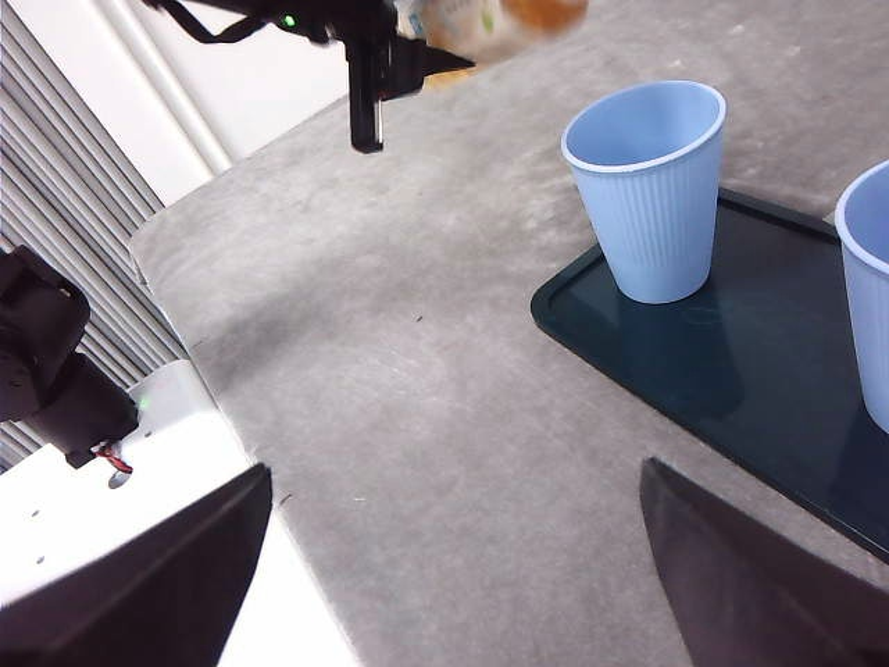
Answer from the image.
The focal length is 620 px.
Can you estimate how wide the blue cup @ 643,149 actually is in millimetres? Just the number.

74

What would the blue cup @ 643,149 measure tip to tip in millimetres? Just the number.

121

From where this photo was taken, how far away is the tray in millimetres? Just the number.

333

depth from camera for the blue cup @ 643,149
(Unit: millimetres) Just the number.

367

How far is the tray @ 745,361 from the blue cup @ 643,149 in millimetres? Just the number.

134

